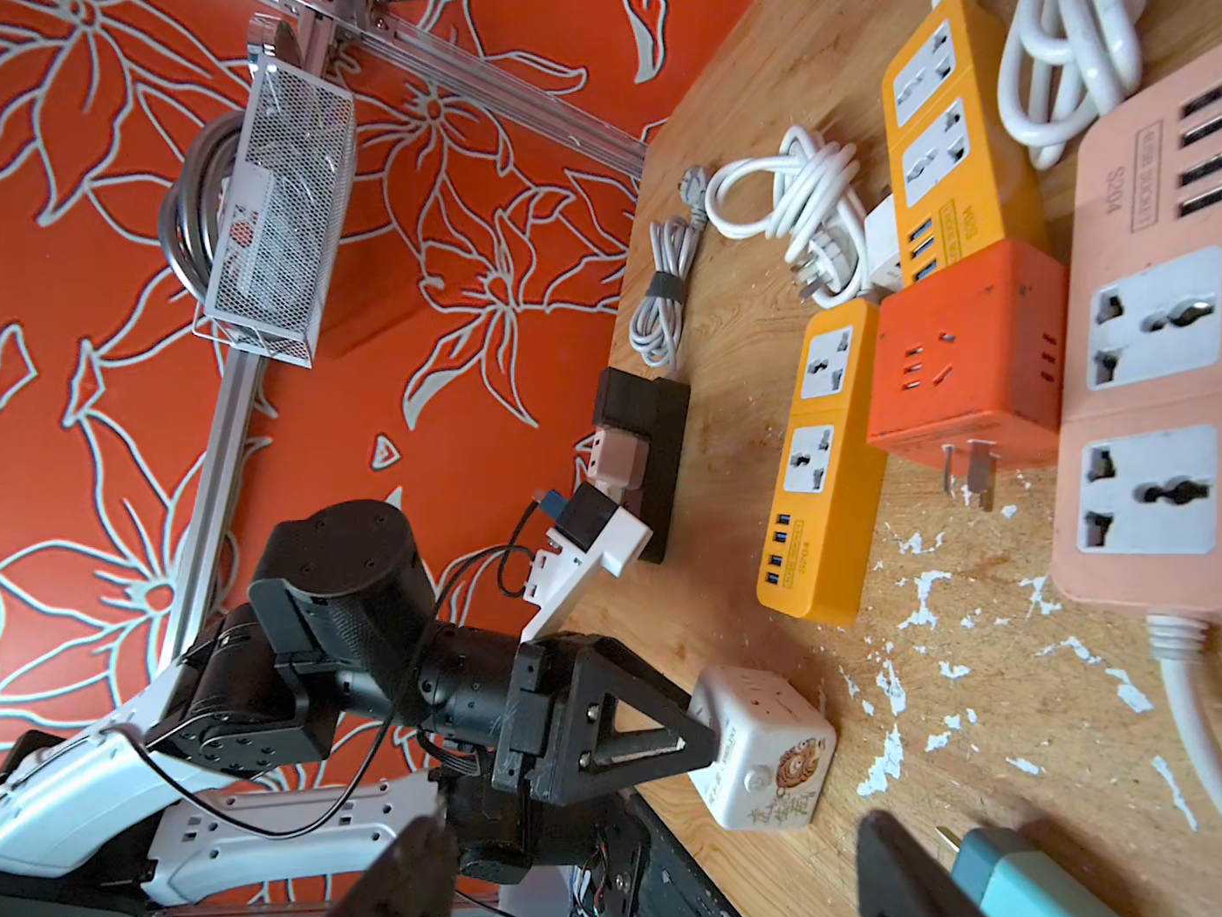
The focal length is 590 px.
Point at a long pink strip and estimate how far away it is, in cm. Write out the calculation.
Pixel: (1171, 363)
Edge pixels: (1181, 613), (1184, 67)
Apparent span = sqrt((1184 - 1181)**2 + (613 - 67)**2) = 546 px
Real span ~ 15.4 cm
Depth = focal length * real span / apparent span = 590 * 15.4 / 546 = 16.6 cm
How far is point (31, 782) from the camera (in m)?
0.355
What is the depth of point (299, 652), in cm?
30.5
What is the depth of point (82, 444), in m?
0.618
